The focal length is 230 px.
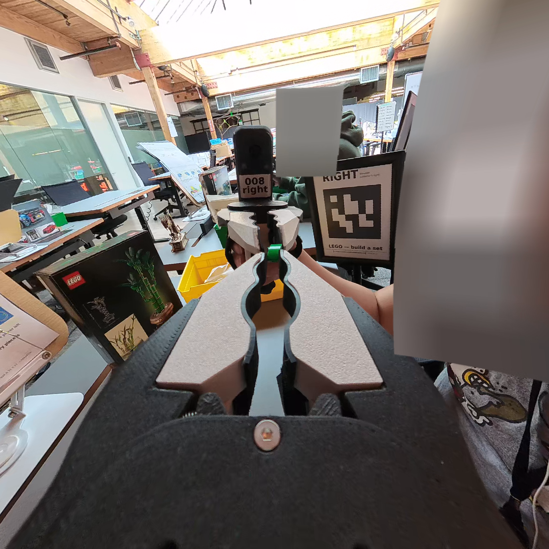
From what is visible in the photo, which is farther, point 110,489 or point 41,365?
point 41,365

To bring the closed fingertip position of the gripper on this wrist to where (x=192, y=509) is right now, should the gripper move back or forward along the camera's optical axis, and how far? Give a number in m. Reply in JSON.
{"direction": "back", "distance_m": 0.112}

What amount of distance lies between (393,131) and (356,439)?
418.7 cm

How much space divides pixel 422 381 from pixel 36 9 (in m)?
7.13

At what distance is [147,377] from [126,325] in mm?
511

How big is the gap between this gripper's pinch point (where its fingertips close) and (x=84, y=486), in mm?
126

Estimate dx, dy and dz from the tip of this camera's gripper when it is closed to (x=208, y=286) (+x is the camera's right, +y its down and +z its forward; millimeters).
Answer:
(-169, 46, 441)

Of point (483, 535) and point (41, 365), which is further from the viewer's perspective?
point (41, 365)

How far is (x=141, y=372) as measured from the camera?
0.07m

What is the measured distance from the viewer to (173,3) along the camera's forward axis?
4.93 metres

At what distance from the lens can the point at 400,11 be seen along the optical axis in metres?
4.14

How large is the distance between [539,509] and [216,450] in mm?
410

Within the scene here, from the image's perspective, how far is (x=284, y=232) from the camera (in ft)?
0.59

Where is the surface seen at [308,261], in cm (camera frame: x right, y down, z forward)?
(5.9, -2.2, 39.3)

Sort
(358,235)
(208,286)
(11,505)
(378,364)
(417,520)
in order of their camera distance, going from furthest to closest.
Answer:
(358,235) > (208,286) > (11,505) > (378,364) > (417,520)

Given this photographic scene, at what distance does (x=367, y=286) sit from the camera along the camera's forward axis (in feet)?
2.61

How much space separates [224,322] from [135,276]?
0.50 m

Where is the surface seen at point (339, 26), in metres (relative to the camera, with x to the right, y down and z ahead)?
(1.214, -4.613, 4.278)

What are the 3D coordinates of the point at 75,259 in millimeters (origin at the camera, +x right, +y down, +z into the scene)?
(-359, -28, 416)

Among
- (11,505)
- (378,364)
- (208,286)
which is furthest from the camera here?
(208,286)

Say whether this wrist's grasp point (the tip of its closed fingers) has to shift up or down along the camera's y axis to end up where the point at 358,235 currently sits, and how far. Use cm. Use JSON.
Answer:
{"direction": "up", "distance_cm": 9.9}

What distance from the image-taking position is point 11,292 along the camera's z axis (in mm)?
398

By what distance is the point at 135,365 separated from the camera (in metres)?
0.07

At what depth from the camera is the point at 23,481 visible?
13.99 inches

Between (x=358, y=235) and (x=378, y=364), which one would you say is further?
(x=358, y=235)

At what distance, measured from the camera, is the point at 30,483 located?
35.5 centimetres

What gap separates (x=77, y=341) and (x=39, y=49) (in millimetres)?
6720
